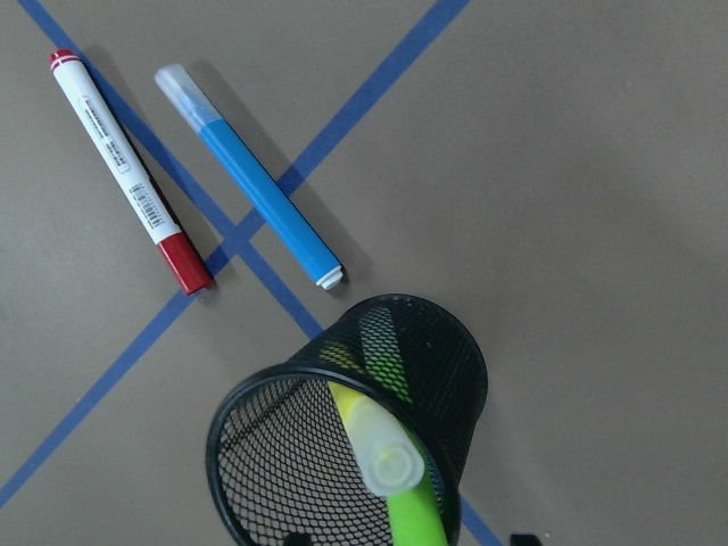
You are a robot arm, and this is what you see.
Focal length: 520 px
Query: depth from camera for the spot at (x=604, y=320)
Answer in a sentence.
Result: The depth is 21.9 centimetres.
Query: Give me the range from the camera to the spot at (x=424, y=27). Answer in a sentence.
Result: It's about 21.8 centimetres away.
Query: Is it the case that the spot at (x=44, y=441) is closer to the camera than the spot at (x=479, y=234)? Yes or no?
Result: No.
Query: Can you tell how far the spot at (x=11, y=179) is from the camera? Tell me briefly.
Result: About 31.8 centimetres from the camera.
